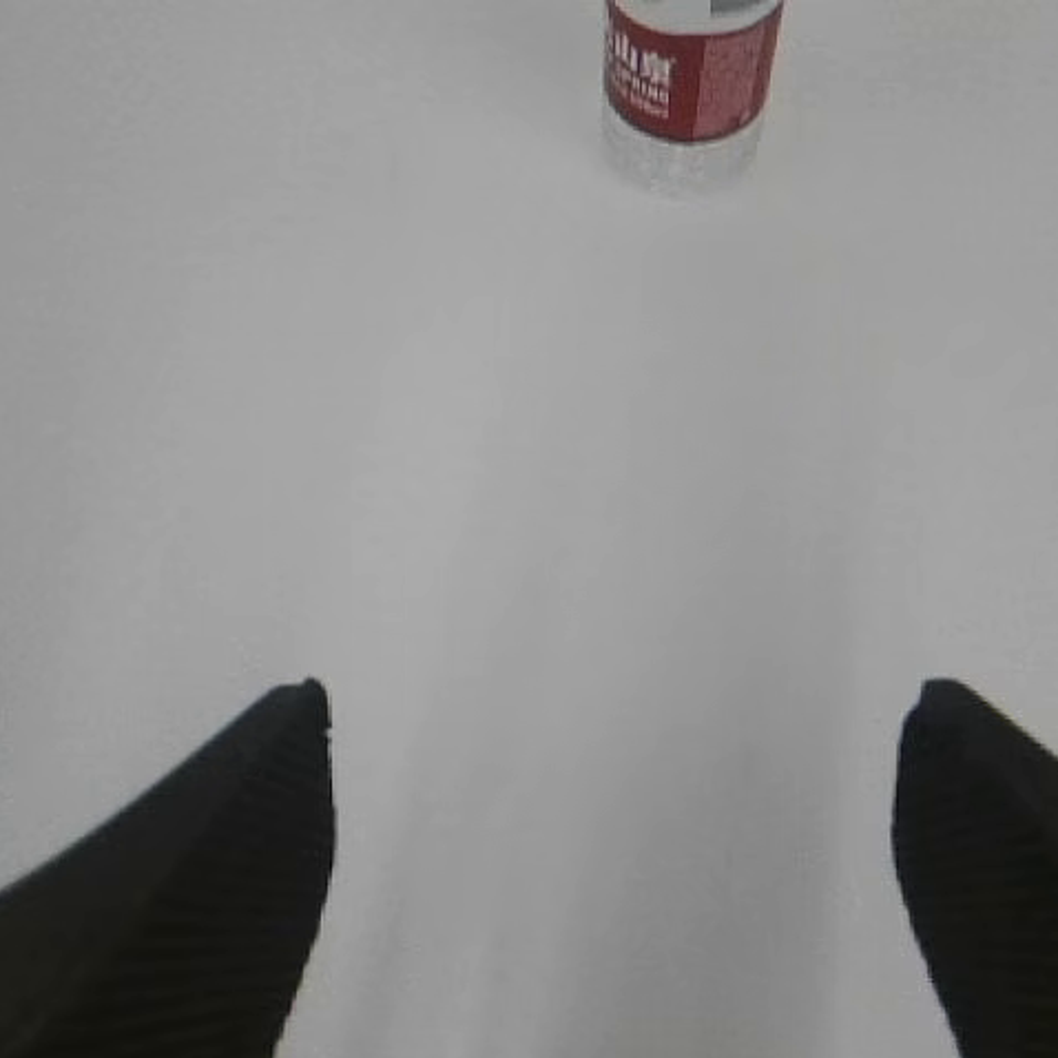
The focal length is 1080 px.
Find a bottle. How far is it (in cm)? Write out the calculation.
Position in the image: (687, 60)
Opposite edges: (606, 93), (765, 98)
Size in the image = √((765 − 606)² + (98 − 93)²) = 159 px
Physical size ≈ 5.8 cm
Distance from the camera = focal length × physical size / size in the image = 1080 × 5.8 / 159 = 39.4 cm
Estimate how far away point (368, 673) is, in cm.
35.0
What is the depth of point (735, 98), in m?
0.382
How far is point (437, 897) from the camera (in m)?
0.325
